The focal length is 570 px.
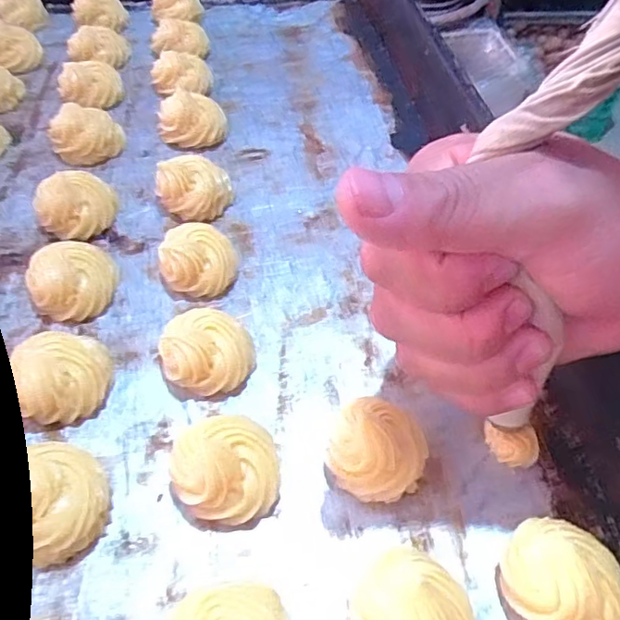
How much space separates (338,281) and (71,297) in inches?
4.99

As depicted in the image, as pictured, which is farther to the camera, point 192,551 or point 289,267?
point 289,267

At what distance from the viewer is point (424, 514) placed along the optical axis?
21.3 centimetres

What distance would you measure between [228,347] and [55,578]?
0.342 ft

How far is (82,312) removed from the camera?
270 millimetres

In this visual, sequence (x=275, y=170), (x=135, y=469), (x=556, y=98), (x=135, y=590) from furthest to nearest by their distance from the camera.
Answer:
(x=275, y=170) > (x=135, y=469) > (x=135, y=590) > (x=556, y=98)

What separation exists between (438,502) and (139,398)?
129 millimetres

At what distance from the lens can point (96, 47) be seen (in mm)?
415

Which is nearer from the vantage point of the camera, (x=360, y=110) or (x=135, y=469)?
(x=135, y=469)

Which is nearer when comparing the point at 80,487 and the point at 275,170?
the point at 80,487

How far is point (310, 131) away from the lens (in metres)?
0.37

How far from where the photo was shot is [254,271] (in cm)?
29.3

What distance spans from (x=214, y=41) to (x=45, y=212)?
219 mm

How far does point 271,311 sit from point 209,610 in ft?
0.44

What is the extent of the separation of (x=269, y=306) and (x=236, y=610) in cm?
13.8

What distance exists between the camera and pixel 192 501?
204mm

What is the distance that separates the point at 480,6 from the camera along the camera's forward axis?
168.6 cm

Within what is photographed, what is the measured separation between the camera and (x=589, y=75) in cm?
14.2

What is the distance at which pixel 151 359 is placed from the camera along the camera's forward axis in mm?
259

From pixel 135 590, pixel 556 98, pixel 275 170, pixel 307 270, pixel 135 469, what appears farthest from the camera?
pixel 275 170

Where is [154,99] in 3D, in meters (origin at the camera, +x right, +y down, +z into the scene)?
(-0.106, -0.143, 0.389)

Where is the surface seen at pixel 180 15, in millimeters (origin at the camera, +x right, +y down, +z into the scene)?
(-102, -233, 454)

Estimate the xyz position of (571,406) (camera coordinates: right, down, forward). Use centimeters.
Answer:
(10.5, 3.9, 23.1)
